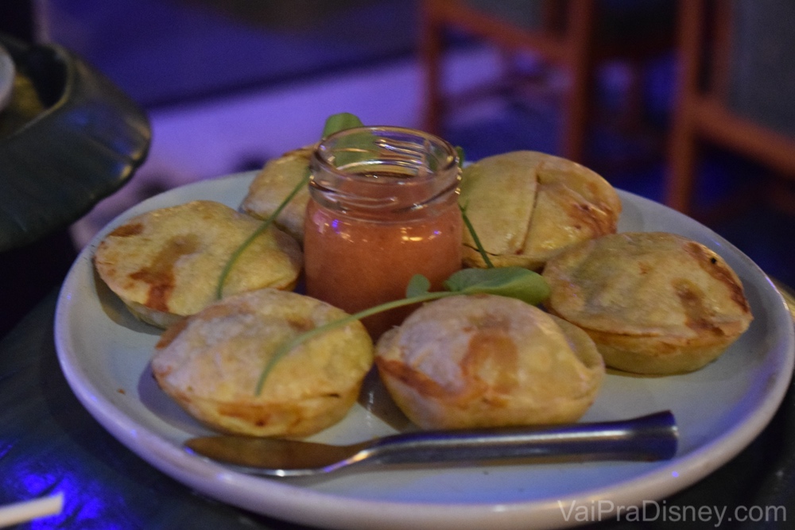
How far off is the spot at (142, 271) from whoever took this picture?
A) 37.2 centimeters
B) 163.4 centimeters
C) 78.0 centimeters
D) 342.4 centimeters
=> A)
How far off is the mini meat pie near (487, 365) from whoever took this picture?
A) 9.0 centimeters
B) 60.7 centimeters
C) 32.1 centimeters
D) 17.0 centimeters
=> C)
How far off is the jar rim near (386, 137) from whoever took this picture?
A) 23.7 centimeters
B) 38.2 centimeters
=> B)
